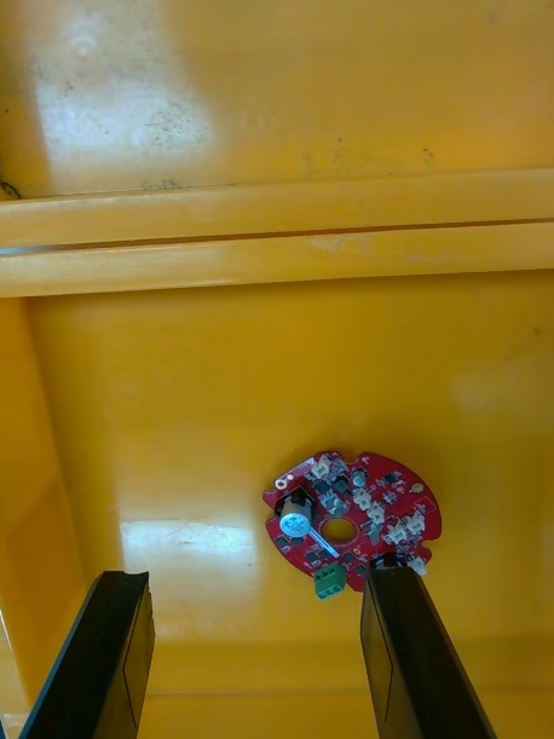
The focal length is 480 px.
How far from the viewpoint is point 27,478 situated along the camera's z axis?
9.04 inches

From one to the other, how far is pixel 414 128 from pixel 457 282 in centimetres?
7.1

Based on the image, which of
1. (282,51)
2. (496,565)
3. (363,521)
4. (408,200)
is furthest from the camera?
(496,565)

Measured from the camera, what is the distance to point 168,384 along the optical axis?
9.54 inches

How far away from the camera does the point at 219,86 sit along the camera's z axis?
0.200 m

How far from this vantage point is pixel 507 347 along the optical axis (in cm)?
23.4

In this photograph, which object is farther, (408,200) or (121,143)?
(121,143)

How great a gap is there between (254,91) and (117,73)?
59 millimetres

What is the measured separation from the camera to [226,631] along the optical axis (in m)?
0.293

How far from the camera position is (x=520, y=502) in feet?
0.858

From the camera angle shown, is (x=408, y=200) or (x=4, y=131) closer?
(x=408, y=200)

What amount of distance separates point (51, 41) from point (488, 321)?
23.1 cm

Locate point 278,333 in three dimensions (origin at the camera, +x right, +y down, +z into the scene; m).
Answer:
(0.001, -0.018, 0.233)

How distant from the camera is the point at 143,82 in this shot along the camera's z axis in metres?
0.199

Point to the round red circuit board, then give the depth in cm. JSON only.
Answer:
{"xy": [351, 521], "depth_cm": 25.5}

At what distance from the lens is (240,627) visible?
0.957ft

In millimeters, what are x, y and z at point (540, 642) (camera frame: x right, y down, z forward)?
(159, 166, 292)

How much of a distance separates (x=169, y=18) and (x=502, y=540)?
0.305 meters
